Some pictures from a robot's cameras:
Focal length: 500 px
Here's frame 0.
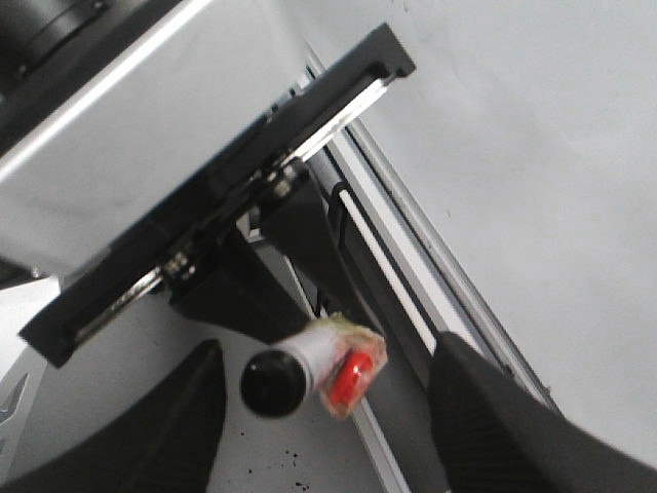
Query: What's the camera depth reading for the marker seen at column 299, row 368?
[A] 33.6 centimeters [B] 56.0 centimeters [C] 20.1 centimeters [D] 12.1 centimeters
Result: [D] 12.1 centimeters
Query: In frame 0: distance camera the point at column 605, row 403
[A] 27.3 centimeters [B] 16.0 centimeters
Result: [A] 27.3 centimeters
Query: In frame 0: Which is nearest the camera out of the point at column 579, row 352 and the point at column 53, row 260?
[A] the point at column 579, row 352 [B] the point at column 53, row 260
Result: [B] the point at column 53, row 260
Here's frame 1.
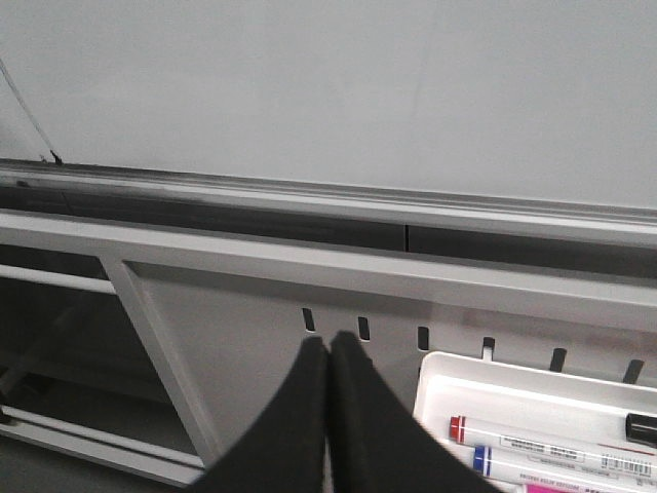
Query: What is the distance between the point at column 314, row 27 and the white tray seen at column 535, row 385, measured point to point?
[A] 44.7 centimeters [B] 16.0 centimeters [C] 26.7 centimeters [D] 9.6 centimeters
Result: [C] 26.7 centimeters
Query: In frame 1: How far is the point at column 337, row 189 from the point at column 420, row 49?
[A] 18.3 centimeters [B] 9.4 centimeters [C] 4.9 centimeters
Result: [B] 9.4 centimeters
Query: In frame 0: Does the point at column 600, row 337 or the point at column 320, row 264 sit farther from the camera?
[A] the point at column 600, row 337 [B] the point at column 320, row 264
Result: [A] the point at column 600, row 337
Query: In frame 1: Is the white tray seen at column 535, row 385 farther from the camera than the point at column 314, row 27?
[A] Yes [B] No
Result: [A] Yes
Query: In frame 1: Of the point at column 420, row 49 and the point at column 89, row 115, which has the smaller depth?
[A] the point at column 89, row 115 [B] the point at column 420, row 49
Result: [B] the point at column 420, row 49
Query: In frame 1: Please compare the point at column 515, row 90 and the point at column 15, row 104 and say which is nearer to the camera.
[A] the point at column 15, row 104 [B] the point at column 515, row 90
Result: [B] the point at column 515, row 90
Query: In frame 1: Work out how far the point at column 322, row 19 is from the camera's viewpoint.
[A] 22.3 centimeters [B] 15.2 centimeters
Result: [A] 22.3 centimeters
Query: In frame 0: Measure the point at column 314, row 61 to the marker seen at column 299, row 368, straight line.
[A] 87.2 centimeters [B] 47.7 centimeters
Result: [B] 47.7 centimeters
